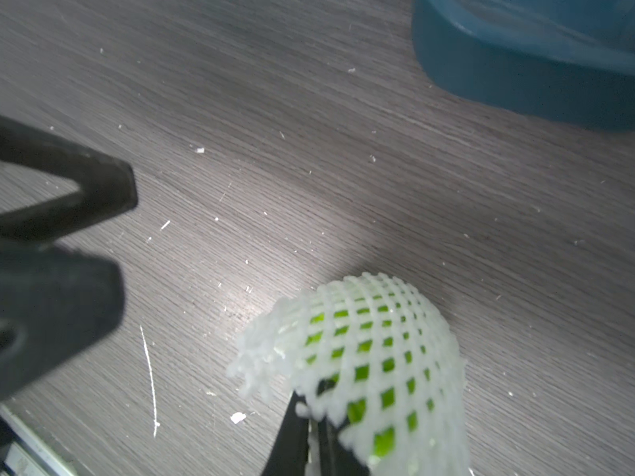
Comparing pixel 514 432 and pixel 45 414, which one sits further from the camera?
pixel 45 414

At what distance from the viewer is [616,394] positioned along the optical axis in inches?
5.30

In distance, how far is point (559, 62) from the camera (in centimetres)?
8.7

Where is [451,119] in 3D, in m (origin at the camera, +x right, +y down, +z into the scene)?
(0.076, -0.063, 0.152)

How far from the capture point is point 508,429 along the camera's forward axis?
0.479ft

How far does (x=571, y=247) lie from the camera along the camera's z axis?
0.139 meters

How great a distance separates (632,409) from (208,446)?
25.2 centimetres

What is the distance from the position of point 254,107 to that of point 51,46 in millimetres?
190

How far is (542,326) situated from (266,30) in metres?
0.235

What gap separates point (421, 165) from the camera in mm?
156

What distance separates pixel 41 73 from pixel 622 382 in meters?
0.439

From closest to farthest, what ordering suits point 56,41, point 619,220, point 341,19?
point 619,220
point 341,19
point 56,41

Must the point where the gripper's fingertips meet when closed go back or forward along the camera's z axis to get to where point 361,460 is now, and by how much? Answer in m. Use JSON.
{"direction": "back", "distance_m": 0.035}

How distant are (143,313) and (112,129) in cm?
13.4

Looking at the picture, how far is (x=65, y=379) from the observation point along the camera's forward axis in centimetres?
22.2

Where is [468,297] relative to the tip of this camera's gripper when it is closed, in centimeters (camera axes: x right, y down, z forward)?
(8.4, -2.0, 5.6)

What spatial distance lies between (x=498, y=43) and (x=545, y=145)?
0.083 meters

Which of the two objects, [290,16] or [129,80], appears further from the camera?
[129,80]

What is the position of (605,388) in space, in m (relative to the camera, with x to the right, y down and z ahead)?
(0.149, 0.072, 0.136)

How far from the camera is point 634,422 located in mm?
133

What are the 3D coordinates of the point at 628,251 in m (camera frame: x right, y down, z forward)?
(0.158, 0.006, 0.133)

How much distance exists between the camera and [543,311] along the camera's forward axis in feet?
0.466

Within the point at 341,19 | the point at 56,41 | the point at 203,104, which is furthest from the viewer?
the point at 56,41

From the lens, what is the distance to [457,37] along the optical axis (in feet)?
0.319

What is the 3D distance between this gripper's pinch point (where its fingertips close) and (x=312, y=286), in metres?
0.080

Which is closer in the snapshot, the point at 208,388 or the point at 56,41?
the point at 208,388

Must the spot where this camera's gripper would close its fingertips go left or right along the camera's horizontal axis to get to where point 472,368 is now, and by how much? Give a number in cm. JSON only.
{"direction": "right", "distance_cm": 8.7}
